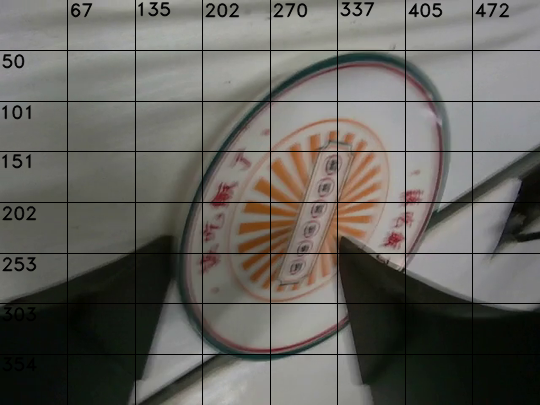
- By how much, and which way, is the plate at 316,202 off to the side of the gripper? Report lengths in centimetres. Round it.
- That's 3 cm to the right.
